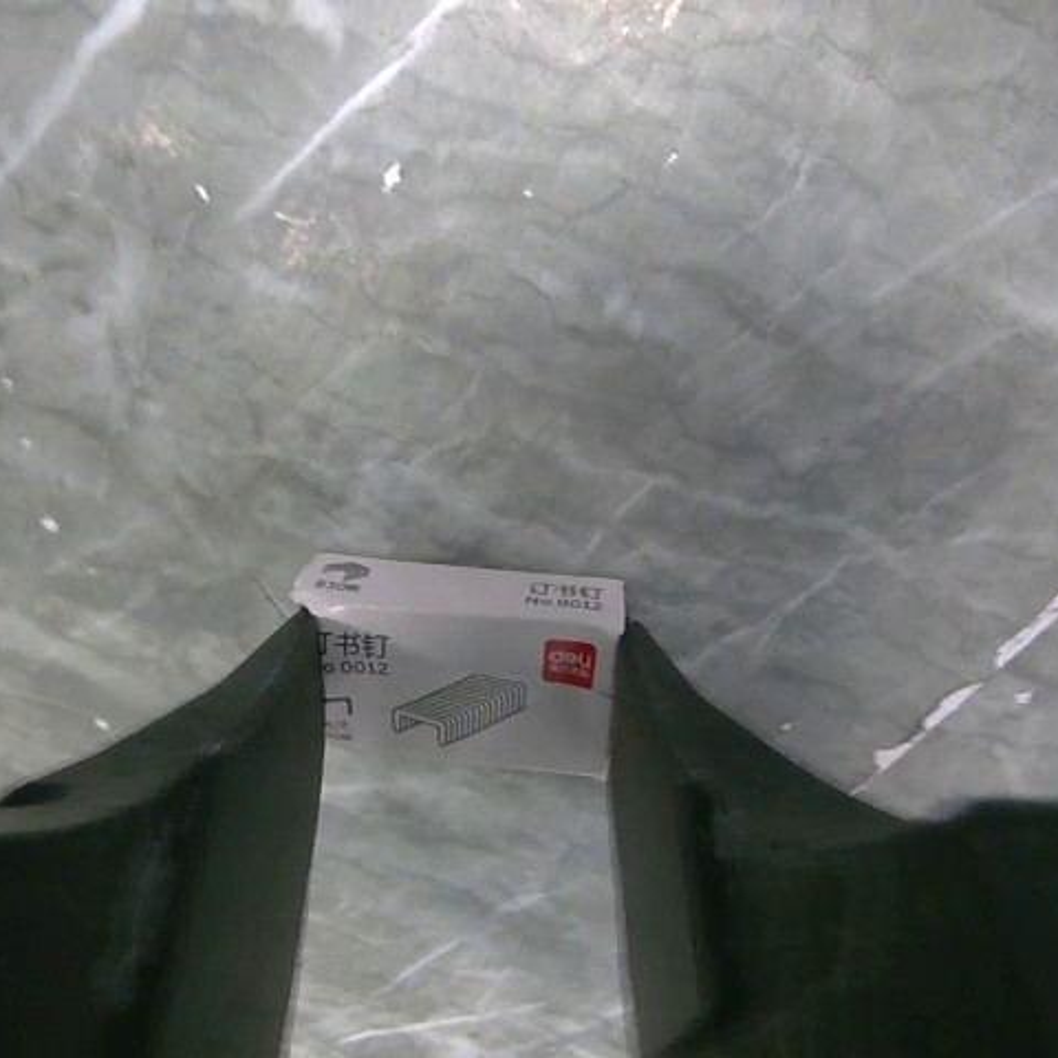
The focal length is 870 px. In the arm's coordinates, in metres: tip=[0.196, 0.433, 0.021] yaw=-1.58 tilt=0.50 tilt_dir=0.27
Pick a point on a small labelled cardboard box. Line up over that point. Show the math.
Small labelled cardboard box: at (472, 666)
Where the gripper would land: (469, 631)
Offset right in the image ≈ 0.003 m
Offset up in the image ≈ -0.001 m
Image right, in the arm's axes = (cos(yaw), sin(yaw)) = (cos(-1.58), sin(-1.58)) = (-0.009, -1.000)
Image up, in the arm's axes = (-sin(yaw), cos(yaw)) = (1.000, -0.009)
Move = offset right × image right + offset up × image up = 0.003 × (-0.009, -1.000) + (-0.001) × (1.000, -0.009) = (-0.001, -0.003) m
Goal = tip + move = (0.196, 0.433) + (-0.001, -0.003) = (0.195, 0.430) m
Length of the move = √((-0.001)² + (-0.003)²) = 0.003 m
Already lined up (within 0.02 m)? 0.003 < 0.02, so yes
